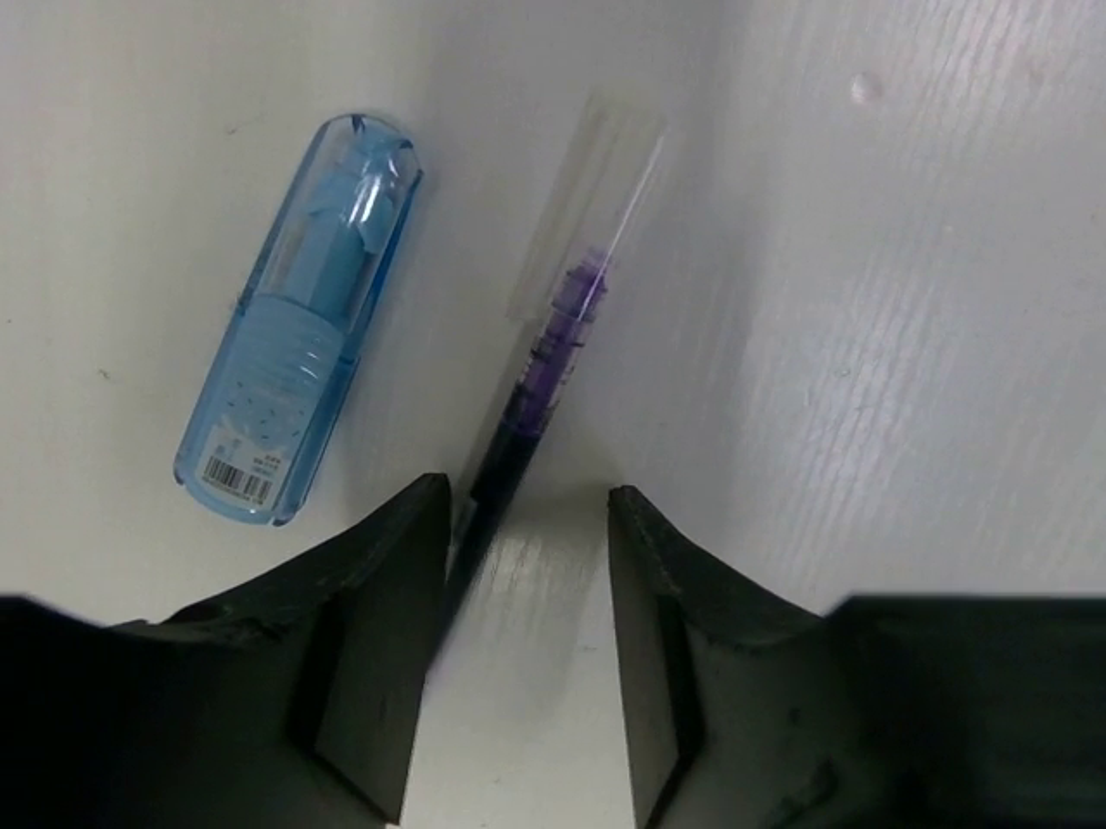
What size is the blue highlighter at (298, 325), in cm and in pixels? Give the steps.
True size ≈ 8.4 cm
Endpoints: (225, 516), (378, 121)
Size in the image = √((378 − 225)² + (516 − 121)²) = 424 px
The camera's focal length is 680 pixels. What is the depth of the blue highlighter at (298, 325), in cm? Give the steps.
Depth = focal length × true size / size in the image = 680 × 8.4 / 424 = 13.5 cm
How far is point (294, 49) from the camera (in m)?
0.12
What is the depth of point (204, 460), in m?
0.14
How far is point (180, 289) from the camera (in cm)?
13.7
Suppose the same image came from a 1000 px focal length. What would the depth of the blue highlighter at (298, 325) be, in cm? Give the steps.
Depth = focal length × true size / size in the image = 1000 × 8.4 / 424 = 19.8 cm
